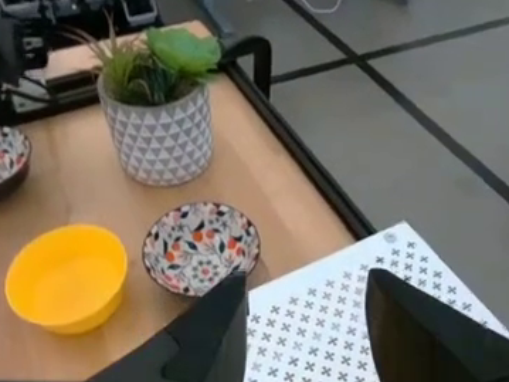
The direction the yellow bowl @ (68, 269) must move sideways to be horizontally centred in the image is right.
In this photo, the way the yellow bowl @ (68, 269) must go, left or right, to reach the plant is right.
the on-screen vertical direction for getting the plant to the yellow bowl @ (68, 269) is down
